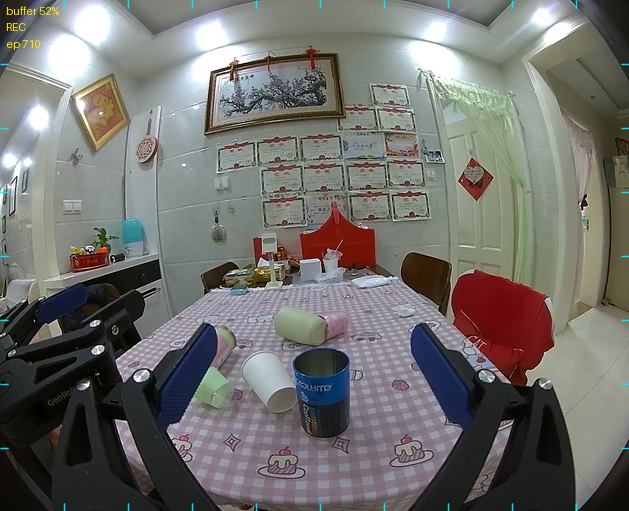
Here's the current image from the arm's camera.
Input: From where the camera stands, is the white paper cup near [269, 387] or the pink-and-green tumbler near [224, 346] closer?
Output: white paper cup
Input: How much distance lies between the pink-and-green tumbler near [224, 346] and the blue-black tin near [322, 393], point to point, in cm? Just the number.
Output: 28.0
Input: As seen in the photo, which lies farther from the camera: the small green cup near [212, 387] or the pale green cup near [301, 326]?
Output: pale green cup
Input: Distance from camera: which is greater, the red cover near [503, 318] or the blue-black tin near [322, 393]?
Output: red cover
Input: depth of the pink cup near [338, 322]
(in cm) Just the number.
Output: 53.8
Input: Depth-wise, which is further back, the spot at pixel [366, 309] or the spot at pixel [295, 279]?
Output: spot at pixel [295, 279]
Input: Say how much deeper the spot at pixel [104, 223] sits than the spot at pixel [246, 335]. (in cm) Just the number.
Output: 67.0
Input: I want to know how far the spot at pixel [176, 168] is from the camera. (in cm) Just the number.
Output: 147.8
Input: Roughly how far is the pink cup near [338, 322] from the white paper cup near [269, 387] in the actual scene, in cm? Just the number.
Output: 26.6
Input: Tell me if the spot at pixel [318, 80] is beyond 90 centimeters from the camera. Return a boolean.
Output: true
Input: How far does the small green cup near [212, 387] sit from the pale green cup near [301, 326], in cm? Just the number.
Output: 24.0
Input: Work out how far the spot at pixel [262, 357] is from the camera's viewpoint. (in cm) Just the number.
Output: 35.9
